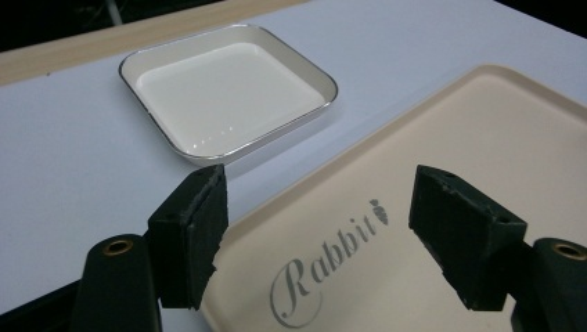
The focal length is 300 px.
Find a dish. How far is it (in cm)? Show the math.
Location: (229, 89)
Edges: (156, 123), (292, 47)
Size in the image = √((292 - 156)² + (123 - 47)²) = 156 px
True size ≈ 15.1 cm
Distance = focal length · true size / size in the image = 300 · 15.1 / 156 = 29.0 cm
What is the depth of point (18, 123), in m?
0.237
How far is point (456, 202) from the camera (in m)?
0.080
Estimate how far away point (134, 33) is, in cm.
35.6
